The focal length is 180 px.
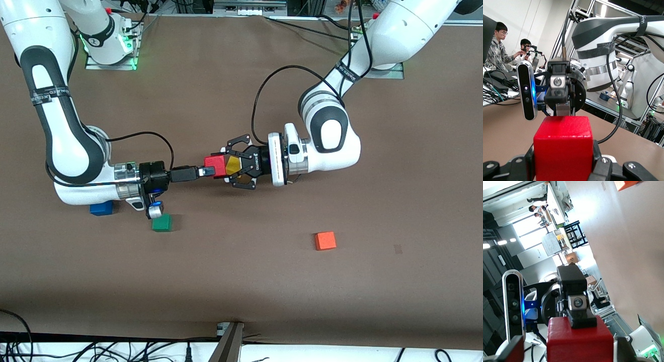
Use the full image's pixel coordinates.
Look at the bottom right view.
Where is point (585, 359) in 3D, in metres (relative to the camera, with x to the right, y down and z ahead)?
(0.009, 0.068, 0.135)

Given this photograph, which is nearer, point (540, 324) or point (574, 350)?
point (574, 350)

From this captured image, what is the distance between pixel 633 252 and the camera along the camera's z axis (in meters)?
0.632

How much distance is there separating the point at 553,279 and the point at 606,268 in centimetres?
84.9

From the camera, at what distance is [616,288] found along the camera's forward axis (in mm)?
1078

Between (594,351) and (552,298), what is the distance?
147mm

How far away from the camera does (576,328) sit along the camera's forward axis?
0.150 meters

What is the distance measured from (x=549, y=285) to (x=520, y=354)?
6.35 inches

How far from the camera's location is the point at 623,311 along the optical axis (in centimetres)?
115.3

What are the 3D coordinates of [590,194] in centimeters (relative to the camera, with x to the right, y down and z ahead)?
(7.8, -35.9, 83.9)

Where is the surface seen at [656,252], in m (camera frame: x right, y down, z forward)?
(0.231, -0.052, 0.488)

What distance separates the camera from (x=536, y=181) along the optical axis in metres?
1.377

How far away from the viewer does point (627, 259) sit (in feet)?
2.377

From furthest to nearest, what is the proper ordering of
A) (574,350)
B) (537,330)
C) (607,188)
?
(607,188) → (537,330) → (574,350)

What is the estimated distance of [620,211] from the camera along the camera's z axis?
0.602 meters

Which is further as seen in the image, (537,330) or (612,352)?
(537,330)

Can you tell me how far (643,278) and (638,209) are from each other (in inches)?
10.28

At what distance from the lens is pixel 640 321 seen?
88.0 centimetres

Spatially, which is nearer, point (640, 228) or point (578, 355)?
point (578, 355)

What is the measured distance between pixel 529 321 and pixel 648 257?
1.351 feet

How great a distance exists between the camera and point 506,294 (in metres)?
0.260

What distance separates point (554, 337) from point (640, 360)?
6.5cm

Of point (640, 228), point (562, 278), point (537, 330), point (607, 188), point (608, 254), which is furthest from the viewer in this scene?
point (608, 254)
